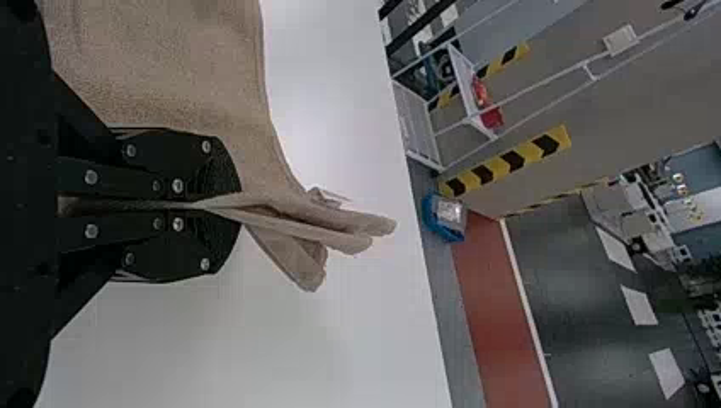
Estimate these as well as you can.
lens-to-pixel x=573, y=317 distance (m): 3.49
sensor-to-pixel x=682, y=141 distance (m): 2.04
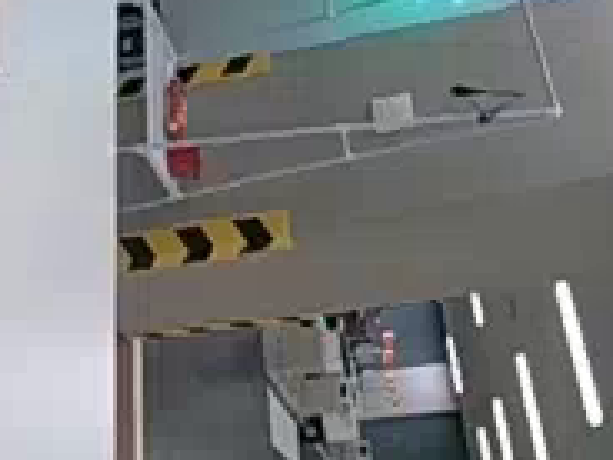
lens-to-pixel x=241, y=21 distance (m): 2.59
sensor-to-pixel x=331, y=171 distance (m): 2.29
